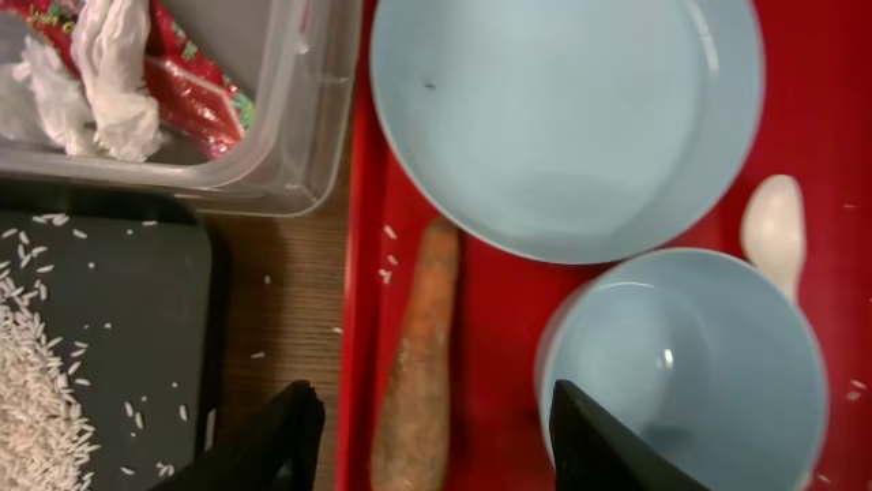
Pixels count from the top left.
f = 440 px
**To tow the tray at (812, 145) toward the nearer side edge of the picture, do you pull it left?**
No

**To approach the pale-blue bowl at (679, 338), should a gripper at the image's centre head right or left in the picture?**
Right

